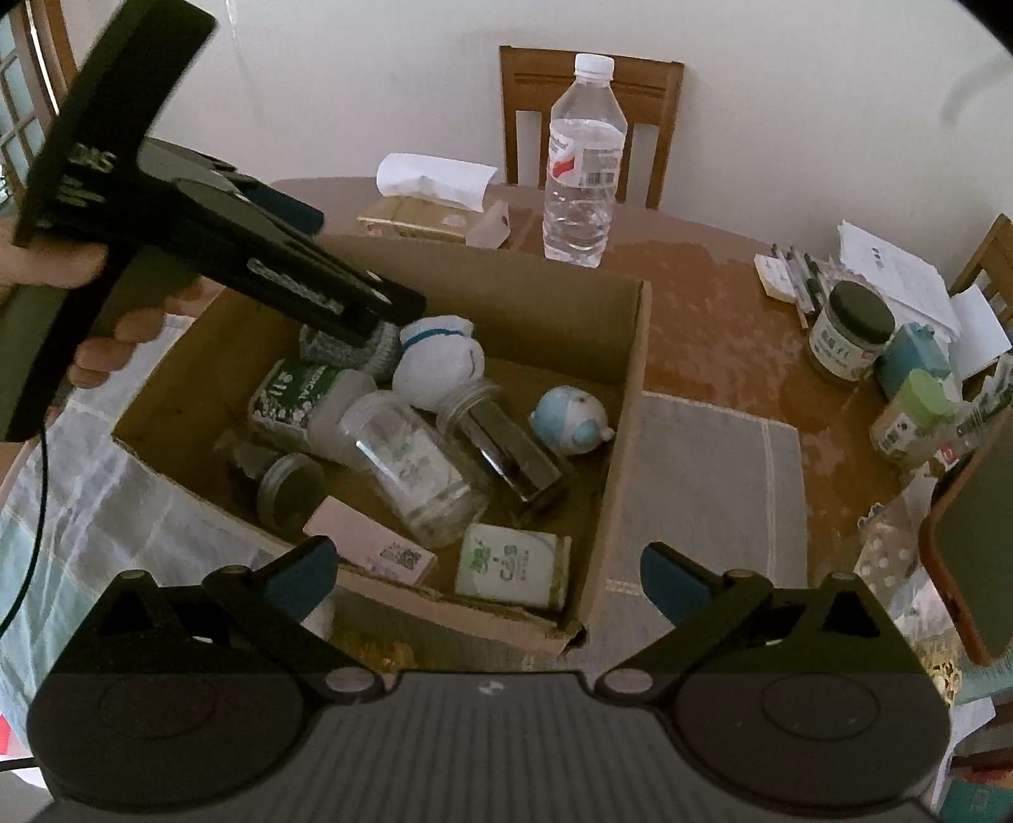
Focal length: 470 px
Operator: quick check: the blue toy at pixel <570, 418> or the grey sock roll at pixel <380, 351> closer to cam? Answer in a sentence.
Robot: Between the blue toy at pixel <570, 418> and the grey sock roll at pixel <380, 351>, the one closer to the camera is the blue toy.
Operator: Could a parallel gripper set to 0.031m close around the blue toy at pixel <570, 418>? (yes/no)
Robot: No
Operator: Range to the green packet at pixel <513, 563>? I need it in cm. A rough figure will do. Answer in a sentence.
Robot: The depth of the green packet at pixel <513, 563> is 27cm.
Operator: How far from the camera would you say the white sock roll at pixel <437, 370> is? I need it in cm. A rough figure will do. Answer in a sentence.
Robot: In camera coordinates, the white sock roll at pixel <437, 370> has a depth of 32cm.
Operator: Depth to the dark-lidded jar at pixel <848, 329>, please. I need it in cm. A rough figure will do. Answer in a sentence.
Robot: The dark-lidded jar at pixel <848, 329> is at a depth of 32cm.
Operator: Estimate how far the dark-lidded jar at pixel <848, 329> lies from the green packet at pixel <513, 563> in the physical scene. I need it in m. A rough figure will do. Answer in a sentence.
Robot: The distance from the green packet at pixel <513, 563> to the dark-lidded jar at pixel <848, 329> is 0.35m.
